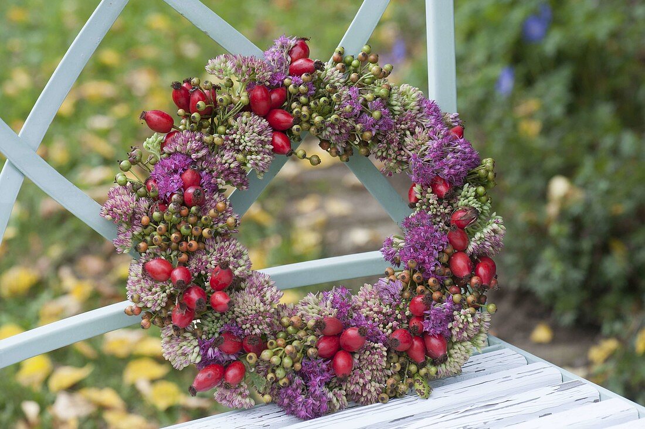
Question: Grasp planning: width of the wreath at 243,296?
Answer: 26.9 centimetres.

Question: The sedum flower at 367,374 and the wreath at 243,296: distance?
Answer: 9.9 centimetres.

Question: How far is the wreath at 243,296 from where the picture was taken?
Answer: 66.4 centimetres.

